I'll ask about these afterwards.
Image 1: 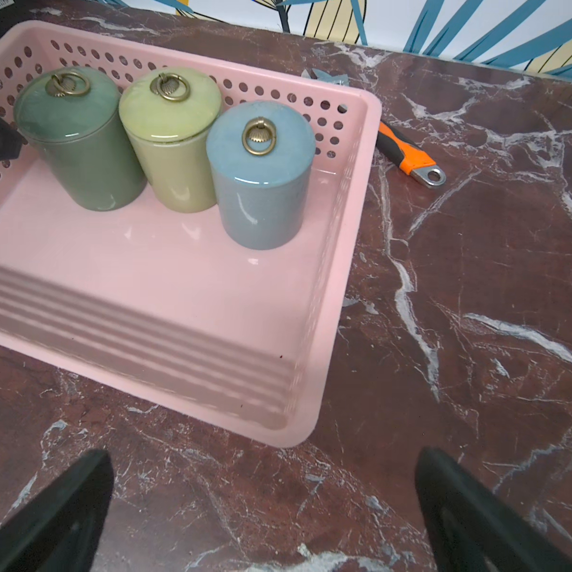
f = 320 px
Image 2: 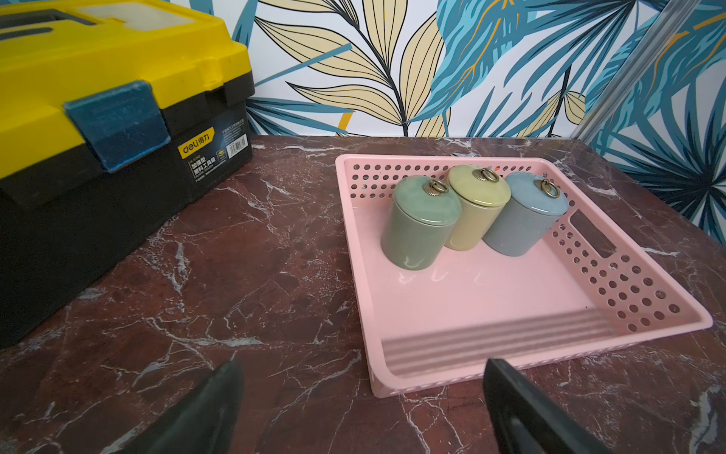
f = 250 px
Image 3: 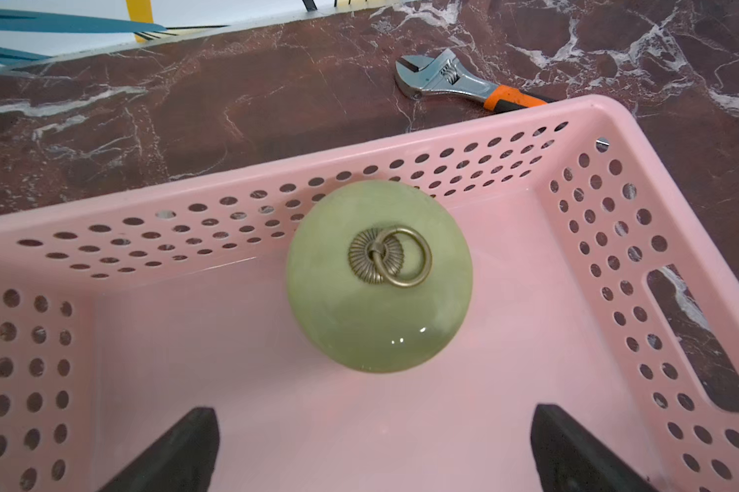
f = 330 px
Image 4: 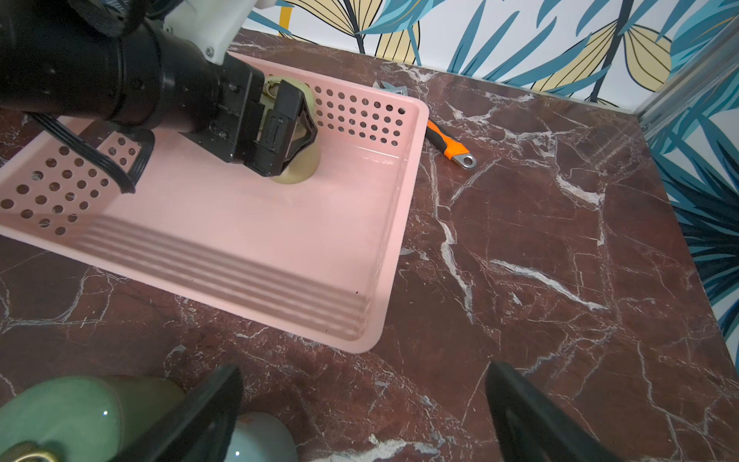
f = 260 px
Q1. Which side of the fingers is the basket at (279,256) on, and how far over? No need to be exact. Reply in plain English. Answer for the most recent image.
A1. 9cm to the left, more or less.

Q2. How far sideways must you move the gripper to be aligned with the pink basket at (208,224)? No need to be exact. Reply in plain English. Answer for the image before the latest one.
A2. Looks like 9cm to the left.

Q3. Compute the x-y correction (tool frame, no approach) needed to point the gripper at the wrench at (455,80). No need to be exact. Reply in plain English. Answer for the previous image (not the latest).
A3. Slide 7cm to the right and 7cm up.

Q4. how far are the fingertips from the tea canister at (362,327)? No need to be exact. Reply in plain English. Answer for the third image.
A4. About 4cm from the tea canister at (362,327).

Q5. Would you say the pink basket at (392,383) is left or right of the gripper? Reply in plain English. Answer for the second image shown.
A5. Confirmed: right.

